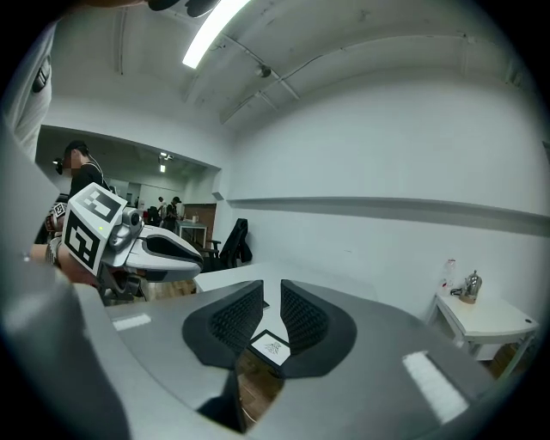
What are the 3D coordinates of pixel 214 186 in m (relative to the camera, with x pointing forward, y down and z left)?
(2.726, -0.715, 1.335)

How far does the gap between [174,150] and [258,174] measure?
5.539 feet

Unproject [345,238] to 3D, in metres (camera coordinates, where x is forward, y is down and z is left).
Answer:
(1.143, 0.201, -0.698)

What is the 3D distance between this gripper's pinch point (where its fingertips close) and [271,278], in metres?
0.913

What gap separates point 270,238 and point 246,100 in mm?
2338

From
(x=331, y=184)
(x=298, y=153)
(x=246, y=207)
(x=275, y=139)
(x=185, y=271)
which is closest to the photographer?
(x=185, y=271)

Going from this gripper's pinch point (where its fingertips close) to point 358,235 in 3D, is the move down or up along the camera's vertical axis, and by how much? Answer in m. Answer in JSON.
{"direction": "down", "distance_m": 0.116}

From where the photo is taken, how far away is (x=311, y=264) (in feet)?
4.437

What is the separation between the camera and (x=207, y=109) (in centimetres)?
210.3

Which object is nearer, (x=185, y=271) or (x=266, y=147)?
(x=185, y=271)

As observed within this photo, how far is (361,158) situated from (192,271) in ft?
4.490

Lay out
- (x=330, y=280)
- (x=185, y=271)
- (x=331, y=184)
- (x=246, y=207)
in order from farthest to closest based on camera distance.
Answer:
(x=246, y=207), (x=331, y=184), (x=330, y=280), (x=185, y=271)

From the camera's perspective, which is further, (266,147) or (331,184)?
(266,147)

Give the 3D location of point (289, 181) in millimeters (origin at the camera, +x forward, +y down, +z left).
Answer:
(1522, -435, -189)

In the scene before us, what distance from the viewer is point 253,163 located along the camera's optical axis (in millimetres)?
2073

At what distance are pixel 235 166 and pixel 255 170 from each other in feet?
2.589

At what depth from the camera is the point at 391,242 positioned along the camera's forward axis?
2.816 feet

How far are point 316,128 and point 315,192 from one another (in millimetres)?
815

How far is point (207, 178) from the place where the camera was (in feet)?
12.974

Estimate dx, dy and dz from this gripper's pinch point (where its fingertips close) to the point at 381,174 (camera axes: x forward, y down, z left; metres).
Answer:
(0.754, -0.416, -0.900)

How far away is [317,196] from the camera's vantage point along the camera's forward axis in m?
1.251

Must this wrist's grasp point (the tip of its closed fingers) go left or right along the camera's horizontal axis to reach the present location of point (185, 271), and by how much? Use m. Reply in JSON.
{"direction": "left", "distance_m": 0.108}

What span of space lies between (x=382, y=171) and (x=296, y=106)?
1571mm

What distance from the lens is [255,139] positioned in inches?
84.28

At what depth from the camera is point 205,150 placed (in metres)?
2.302

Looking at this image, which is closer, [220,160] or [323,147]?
[323,147]

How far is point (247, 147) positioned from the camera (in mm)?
2308
